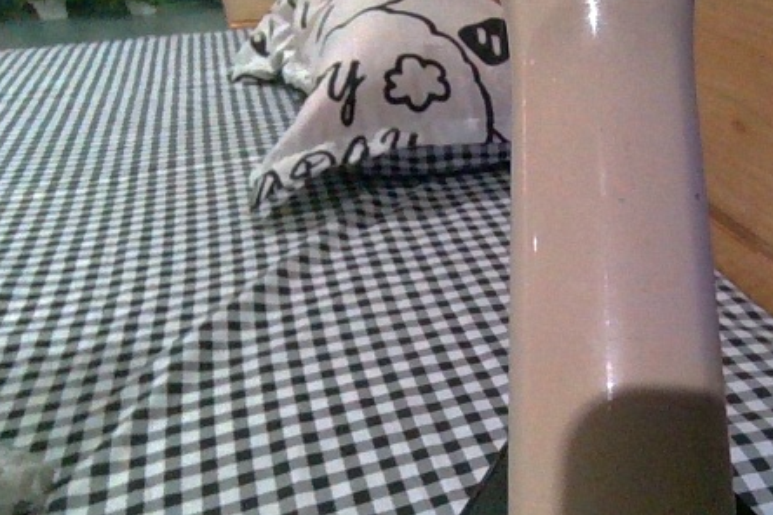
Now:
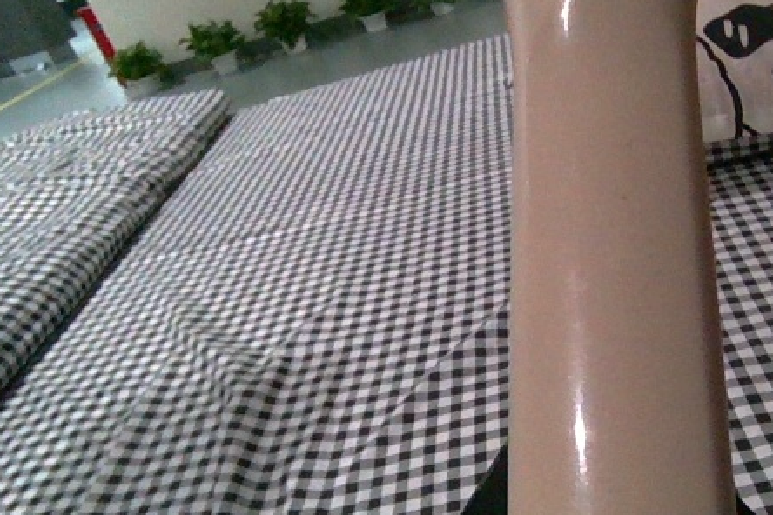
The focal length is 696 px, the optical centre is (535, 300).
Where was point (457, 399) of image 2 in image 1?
[175, 400]
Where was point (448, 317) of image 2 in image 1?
[161, 311]
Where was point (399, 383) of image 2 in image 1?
[92, 386]
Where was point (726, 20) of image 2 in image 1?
[480, 28]
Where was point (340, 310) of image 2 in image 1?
[1, 303]
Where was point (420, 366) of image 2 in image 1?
[122, 366]
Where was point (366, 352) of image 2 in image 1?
[42, 351]
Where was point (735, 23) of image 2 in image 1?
[488, 32]
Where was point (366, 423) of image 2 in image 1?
[42, 435]
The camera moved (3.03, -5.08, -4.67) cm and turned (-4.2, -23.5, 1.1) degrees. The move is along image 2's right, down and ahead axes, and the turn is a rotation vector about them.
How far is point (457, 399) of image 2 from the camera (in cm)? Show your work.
In image 1: (175, 400)
Lens distortion: small
With the camera's turn undone = (175, 400) rotated by (4.2, 23.5, -1.1) degrees = (491, 343)
Disparity in y = 343 - 399 = -56 px
Pixels from centre = 343 - 300 = 43 px
Depth = (focal length · move down - pixels from centre · move ahead) / disparity = (696 · (-5.08) - 43 · (-4.67)) / (-56) = (-3535.68 - (-200.81)) / (-56) = -3334.87 / (-56) = 59.6 cm
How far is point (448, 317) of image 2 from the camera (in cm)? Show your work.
In image 1: (161, 311)
Lens distortion: small
With the camera's turn undone = (161, 311) rotated by (4.2, 23.5, -1.1) degrees = (477, 265)
Disparity in y = 265 - 317 = -52 px
Pixels from centre = 265 - 300 = -35 px
Depth = (focal length · move down - pixels from centre · move ahead) / disparity = (696 · (-5.08) - (-35) · (-4.67)) / (-52) = (-3535.68 - 163.45) / (-52) = -3699.13 / (-52) = 71.1 cm
